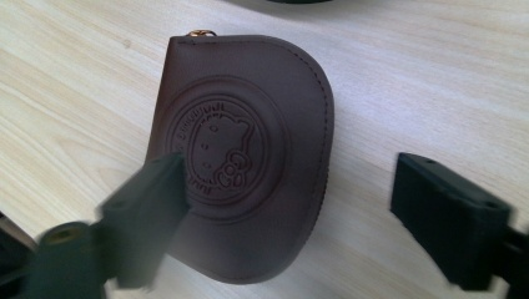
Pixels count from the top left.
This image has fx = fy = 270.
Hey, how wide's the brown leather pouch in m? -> 0.084
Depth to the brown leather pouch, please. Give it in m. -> 0.116
